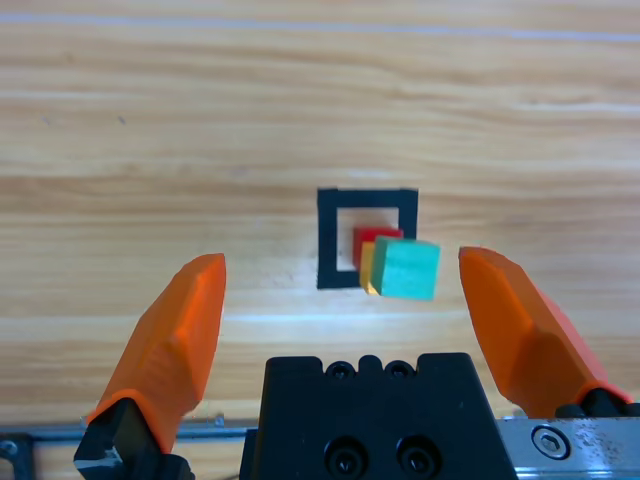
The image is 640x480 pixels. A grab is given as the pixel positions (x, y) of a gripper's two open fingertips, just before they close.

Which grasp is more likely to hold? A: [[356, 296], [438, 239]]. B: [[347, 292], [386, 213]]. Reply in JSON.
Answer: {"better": "A", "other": "slips"}

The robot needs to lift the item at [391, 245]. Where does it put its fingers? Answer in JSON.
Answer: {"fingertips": [[393, 300], [398, 225]]}

